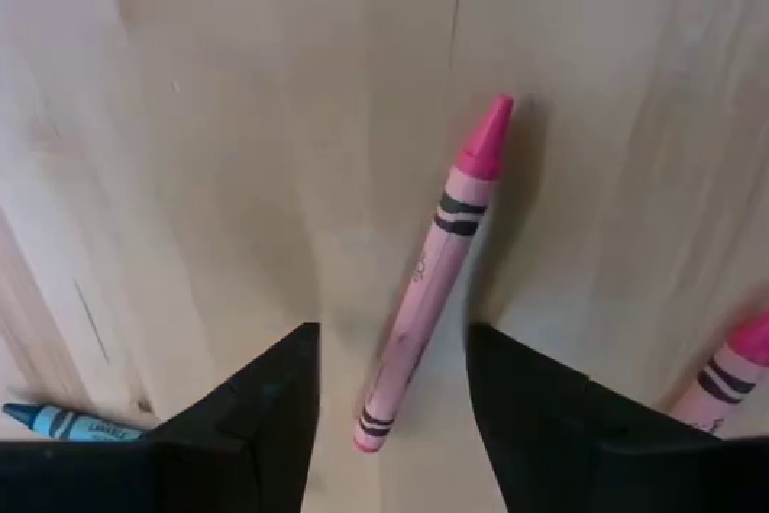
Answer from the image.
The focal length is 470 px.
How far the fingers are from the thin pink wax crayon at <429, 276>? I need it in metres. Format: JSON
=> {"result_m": 0.028}
